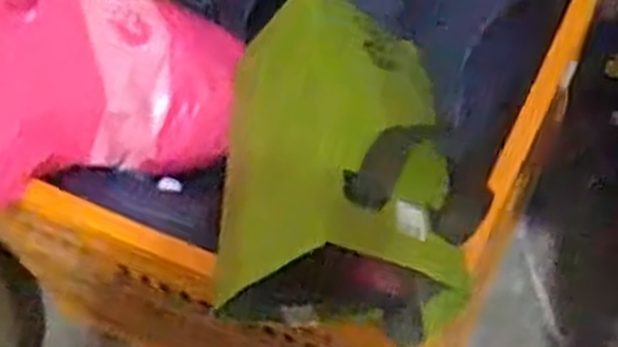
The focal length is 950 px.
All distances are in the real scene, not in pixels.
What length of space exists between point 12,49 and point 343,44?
0.232 metres

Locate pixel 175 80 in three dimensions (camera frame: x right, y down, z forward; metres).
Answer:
(-0.099, -0.068, 0.721)

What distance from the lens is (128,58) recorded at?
0.698m

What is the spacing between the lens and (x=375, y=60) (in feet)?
2.217

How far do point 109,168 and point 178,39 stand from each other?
0.113 metres

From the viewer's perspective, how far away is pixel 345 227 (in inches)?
21.82

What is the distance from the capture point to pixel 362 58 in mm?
666

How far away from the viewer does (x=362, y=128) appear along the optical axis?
0.602 meters

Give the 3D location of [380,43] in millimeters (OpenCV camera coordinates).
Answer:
(52, -94, 705)

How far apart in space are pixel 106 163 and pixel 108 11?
11.4 centimetres

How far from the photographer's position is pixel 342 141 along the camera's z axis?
58.7cm

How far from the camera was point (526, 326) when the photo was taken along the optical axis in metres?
1.000

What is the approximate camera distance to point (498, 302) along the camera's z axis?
101.7cm

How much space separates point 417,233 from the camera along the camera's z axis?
1.885 feet

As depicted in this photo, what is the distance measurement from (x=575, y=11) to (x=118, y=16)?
0.353 m

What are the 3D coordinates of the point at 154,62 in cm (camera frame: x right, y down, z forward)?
(-11.3, -8.0, 71.2)

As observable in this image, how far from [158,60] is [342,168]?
20.8cm

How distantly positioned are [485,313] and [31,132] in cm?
55.5
